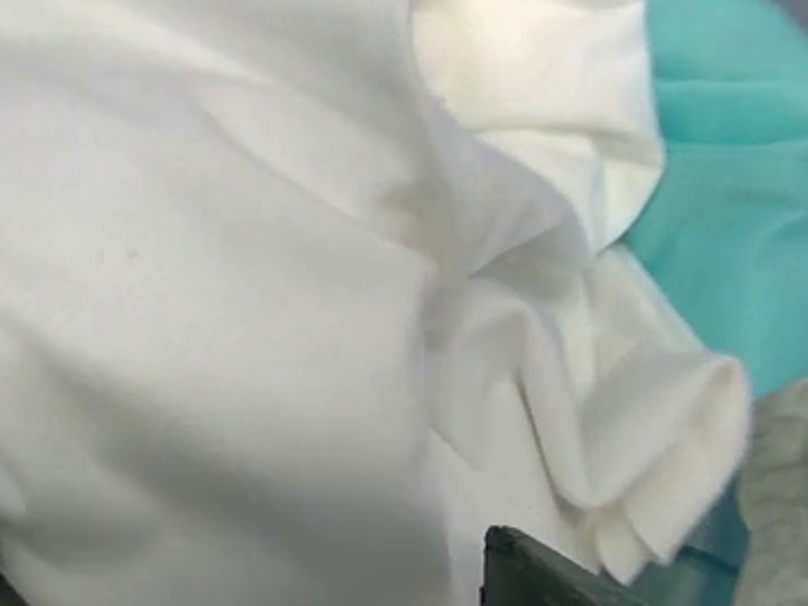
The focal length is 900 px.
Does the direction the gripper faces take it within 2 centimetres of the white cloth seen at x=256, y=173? No
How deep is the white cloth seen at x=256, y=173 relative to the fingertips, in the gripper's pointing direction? 0.041 metres
